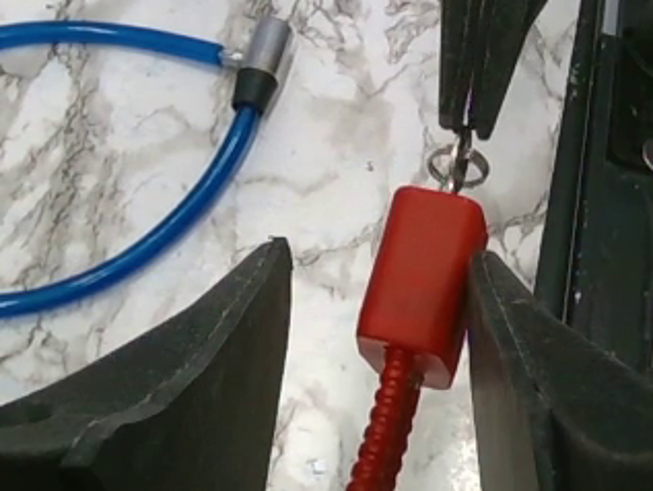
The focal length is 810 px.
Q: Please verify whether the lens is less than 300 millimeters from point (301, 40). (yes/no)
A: no
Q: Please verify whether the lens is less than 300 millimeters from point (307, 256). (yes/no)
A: no
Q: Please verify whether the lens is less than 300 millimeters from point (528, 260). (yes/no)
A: no
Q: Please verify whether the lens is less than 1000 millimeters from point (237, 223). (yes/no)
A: yes
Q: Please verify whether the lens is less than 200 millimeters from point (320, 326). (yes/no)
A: yes
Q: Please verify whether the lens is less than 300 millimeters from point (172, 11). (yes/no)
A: no
